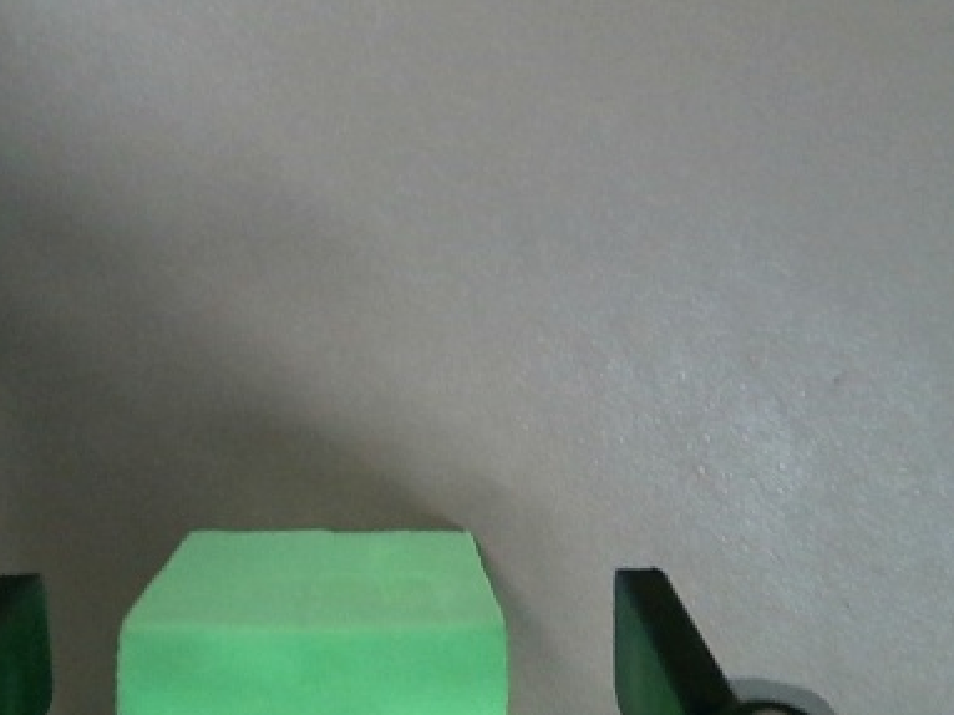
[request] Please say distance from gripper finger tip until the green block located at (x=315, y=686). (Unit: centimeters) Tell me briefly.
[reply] About 2.1 cm from the green block located at (x=315, y=686).
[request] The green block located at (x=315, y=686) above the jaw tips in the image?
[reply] No.
